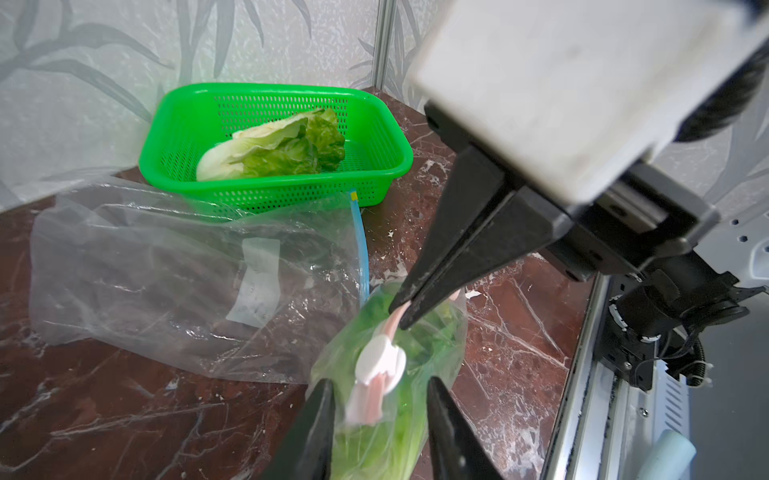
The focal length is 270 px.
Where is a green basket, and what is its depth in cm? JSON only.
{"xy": [204, 111], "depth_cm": 47.8}
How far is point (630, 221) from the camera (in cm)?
9.4
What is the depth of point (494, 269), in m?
0.104
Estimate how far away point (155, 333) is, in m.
0.307
